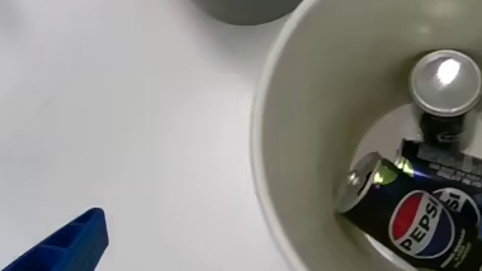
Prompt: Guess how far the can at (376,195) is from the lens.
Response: Approx. 361 millimetres.

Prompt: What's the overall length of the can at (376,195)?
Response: Approx. 116 millimetres.

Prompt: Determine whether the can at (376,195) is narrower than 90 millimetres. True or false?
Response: True.

